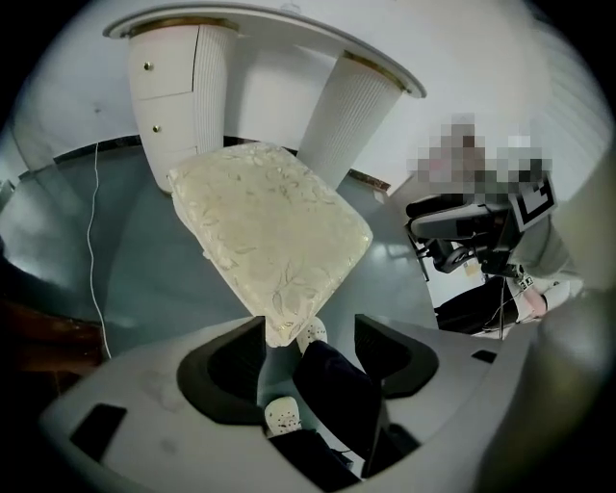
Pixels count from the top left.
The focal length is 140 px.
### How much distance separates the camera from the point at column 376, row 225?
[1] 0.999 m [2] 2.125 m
1

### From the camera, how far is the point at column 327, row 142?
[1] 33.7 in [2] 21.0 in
2

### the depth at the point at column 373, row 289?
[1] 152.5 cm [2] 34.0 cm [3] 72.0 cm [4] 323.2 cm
3

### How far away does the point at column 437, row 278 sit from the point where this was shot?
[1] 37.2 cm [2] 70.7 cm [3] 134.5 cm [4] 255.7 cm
3

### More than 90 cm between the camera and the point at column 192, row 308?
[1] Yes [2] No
2

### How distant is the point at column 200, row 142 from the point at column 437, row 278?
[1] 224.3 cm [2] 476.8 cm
1

